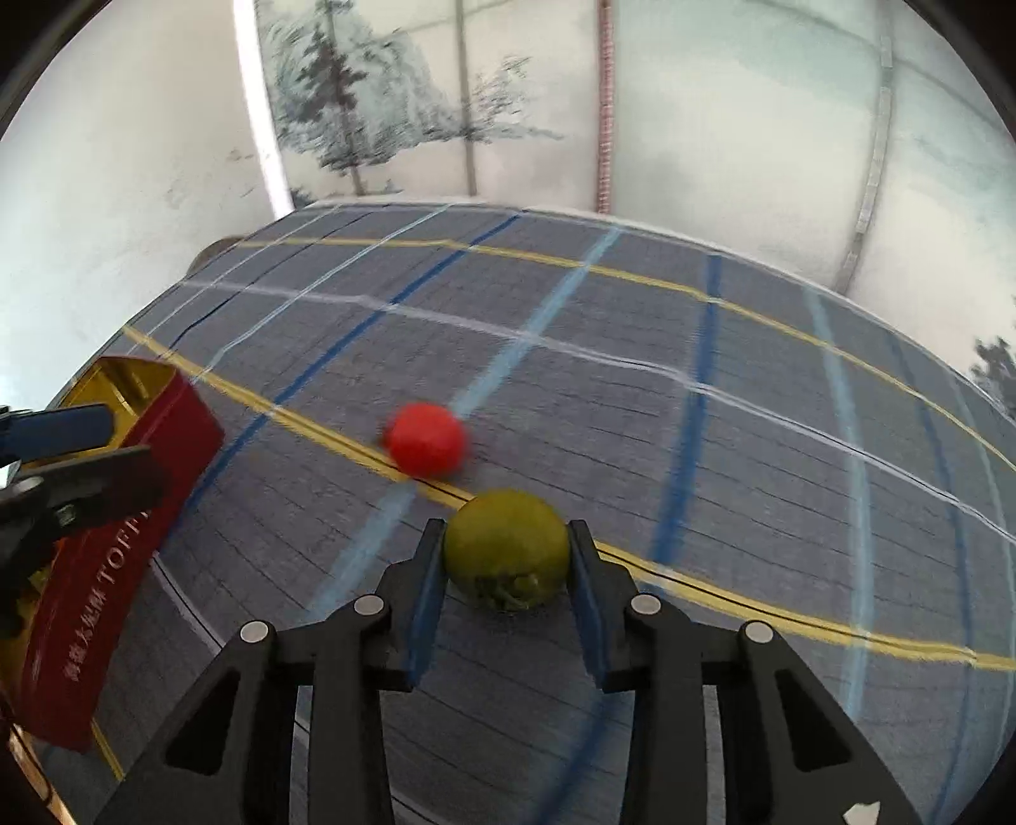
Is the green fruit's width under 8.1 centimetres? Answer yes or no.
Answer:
Yes
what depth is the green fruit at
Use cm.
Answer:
9.7 centimetres
